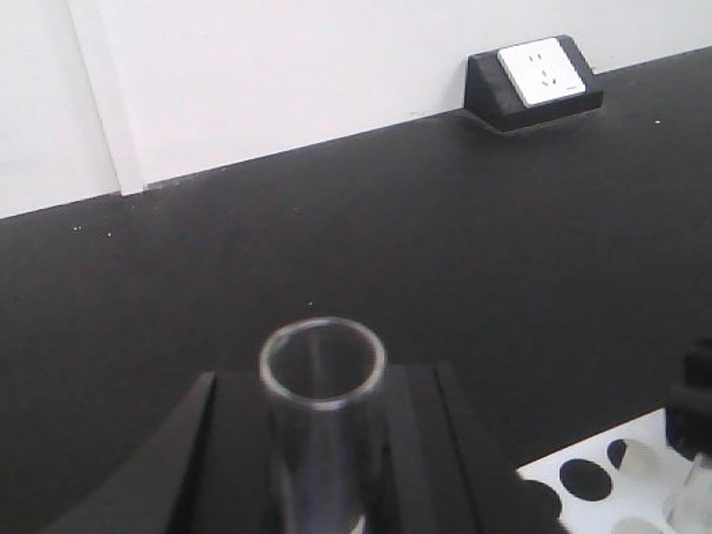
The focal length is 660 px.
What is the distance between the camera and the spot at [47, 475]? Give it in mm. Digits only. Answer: 443
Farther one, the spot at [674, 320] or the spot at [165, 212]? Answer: spot at [165, 212]
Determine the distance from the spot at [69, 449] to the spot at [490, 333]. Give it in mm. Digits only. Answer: 324
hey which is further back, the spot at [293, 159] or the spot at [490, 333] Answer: spot at [293, 159]
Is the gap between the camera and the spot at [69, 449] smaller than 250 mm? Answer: no
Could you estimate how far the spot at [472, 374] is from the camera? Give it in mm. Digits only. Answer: 504
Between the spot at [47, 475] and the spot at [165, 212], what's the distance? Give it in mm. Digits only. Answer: 324
